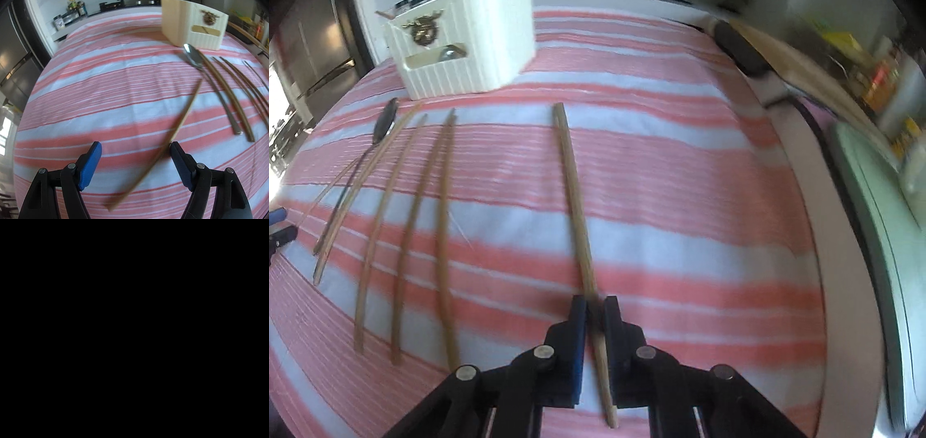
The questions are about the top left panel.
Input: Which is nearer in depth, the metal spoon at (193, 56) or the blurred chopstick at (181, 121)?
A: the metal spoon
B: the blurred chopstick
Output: B
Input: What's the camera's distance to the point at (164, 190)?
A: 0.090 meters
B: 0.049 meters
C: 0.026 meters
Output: A
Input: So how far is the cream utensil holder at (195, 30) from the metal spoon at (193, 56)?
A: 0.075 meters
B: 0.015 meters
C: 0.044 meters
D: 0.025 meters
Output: A
